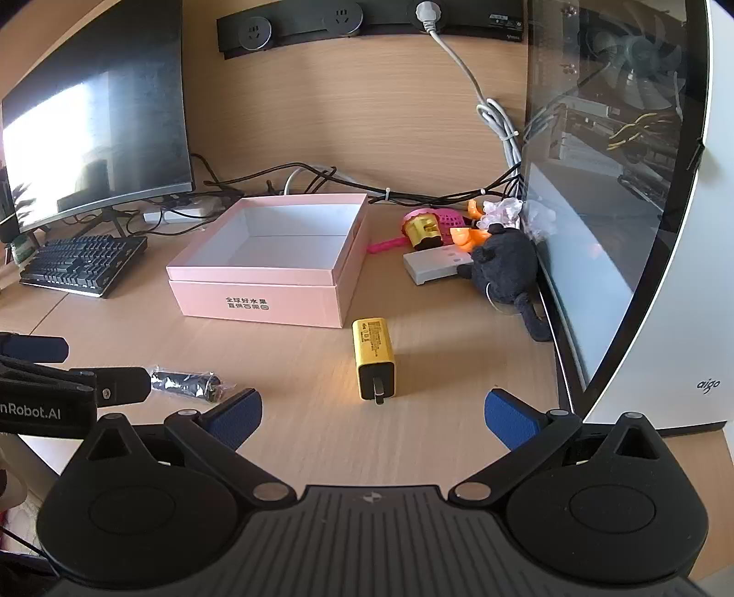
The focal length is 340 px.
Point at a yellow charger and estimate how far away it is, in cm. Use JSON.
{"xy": [374, 356], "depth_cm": 25.0}
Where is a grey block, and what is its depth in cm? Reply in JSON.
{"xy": [436, 264], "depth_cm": 39.1}
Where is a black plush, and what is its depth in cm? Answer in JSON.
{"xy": [505, 271], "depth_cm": 32.6}
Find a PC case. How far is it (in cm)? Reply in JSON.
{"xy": [665, 276], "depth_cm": 12.2}
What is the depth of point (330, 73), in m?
0.455
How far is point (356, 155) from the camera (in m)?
0.538
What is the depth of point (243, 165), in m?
0.583
